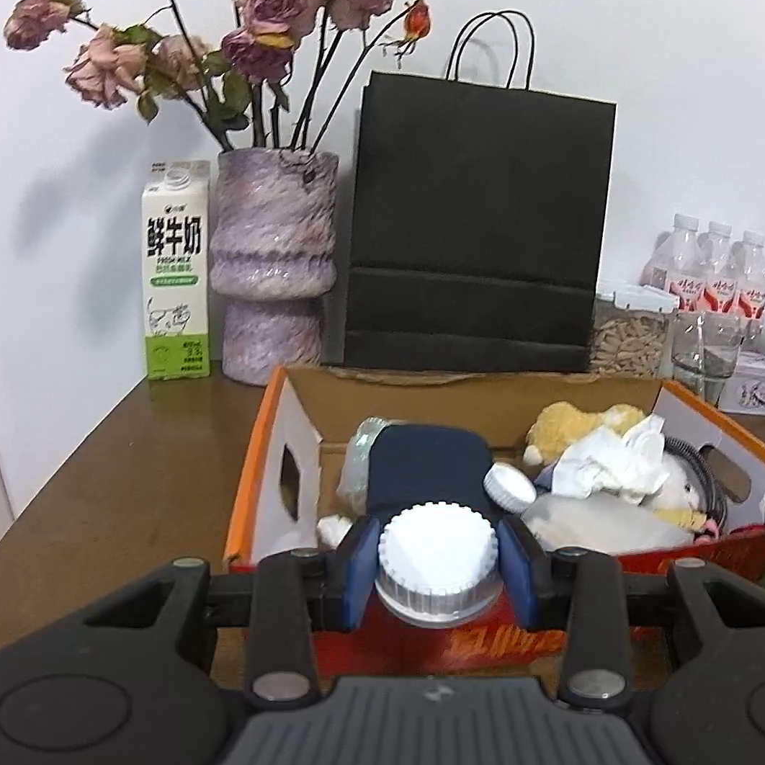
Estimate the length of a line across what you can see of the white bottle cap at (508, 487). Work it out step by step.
Physical size ~ 2.9 cm
Edges: (490, 468), (528, 507)
Apparent size = sqrt((528 - 490)**2 + (507 - 468)**2) = 54 px
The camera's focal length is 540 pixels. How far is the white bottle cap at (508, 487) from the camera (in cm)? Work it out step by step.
Distance from the camera = focal length * physical size / apparent size = 540 * 2.9 / 54 = 29.0 cm
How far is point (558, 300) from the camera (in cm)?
54.2
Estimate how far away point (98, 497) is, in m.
0.319
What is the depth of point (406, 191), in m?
0.494
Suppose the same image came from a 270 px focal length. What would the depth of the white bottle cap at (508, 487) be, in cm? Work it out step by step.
Distance from the camera = focal length * physical size / apparent size = 270 * 2.9 / 54 = 14.5 cm
